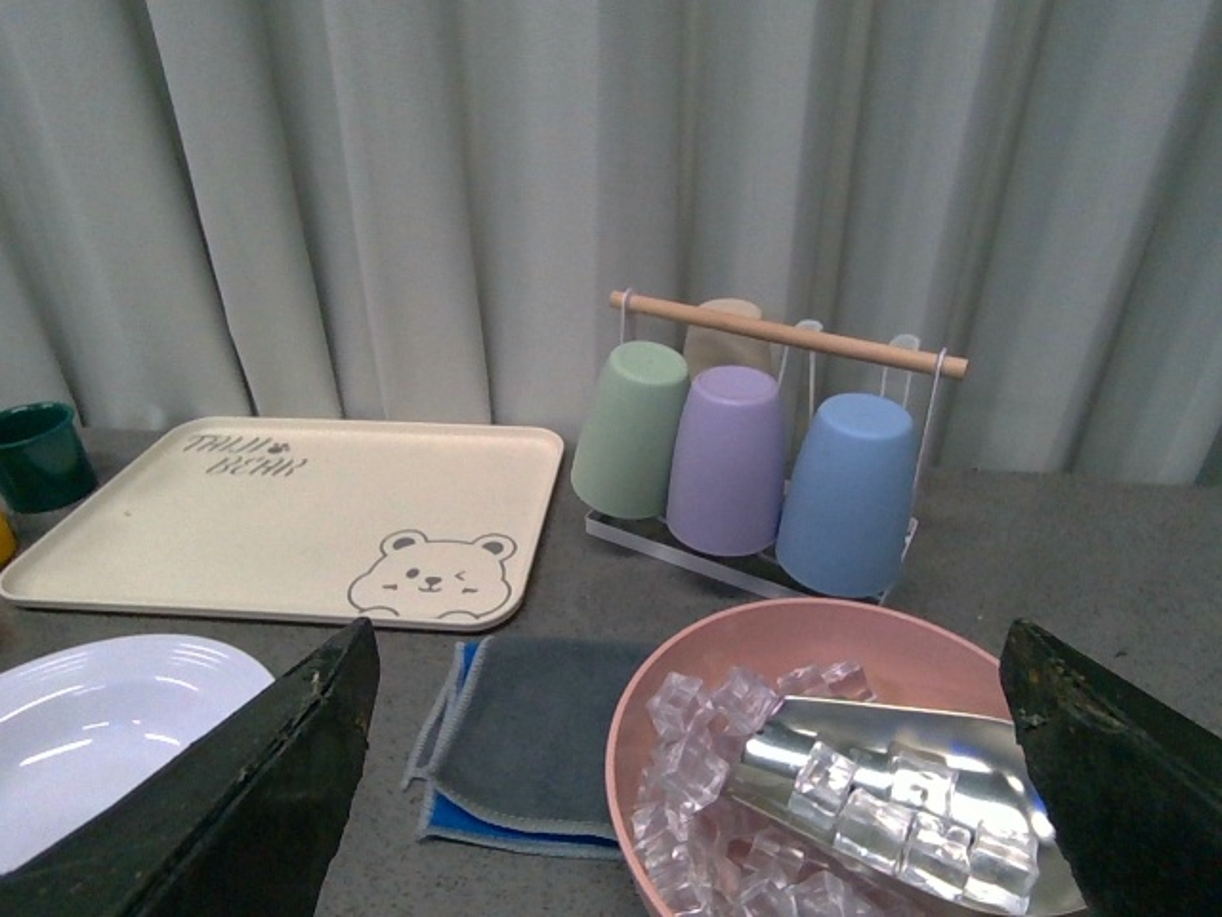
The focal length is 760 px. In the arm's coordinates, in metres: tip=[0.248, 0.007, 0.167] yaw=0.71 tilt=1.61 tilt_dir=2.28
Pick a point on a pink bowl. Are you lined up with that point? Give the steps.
Pink bowl: at (919, 667)
Spot straight below the gripper: below the image
Offset right in the image ≈ 0.137 m
Offset up in the image ≈ 0.208 m
Image right, in the arm's axes = (cos(yaw), sin(yaw)) = (cos(0.71), sin(0.71)) = (0.758, 0.652)
Image up, in the arm's axes = (-sin(yaw), cos(yaw)) = (-0.652, 0.758)
Move = offset right × image right + offset up × image up = 0.137 × (0.758, 0.652) + 0.208 × (-0.652, 0.758) = (-0.032, 0.247) m
Target = tip + move = (0.248, 0.007) + (-0.032, 0.247) = (0.216, 0.254) m
Distance to move = √((-0.032)² + 0.247²) = 0.249 m
Lined up (within 0.02 m)? 0.249 ≥ 0.02, so no
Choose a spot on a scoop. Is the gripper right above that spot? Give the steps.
Scoop: at (995, 791)
Spot straight below the gripper: below the image
Offset right in the image ≈ 0.135 m
Offset up in the image ≈ 0.122 m
Image right, in the arm's axes = (cos(yaw), sin(yaw)) = (cos(0.71), sin(0.71)) = (0.758, 0.652)
Image up, in the arm's axes = (-sin(yaw), cos(yaw)) = (-0.652, 0.758)
Move = offset right × image right + offset up × image up = 0.135 × (0.758, 0.652) + 0.122 × (-0.652, 0.758) = (0.023, 0.180) m
Target = tip + move = (0.248, 0.007) + (0.023, 0.180) = (0.271, 0.187) m
Distance to move = √(0.023² + 0.180²) = 0.181 m
Lined up (within 0.02 m)? 0.181 ≥ 0.02, so no
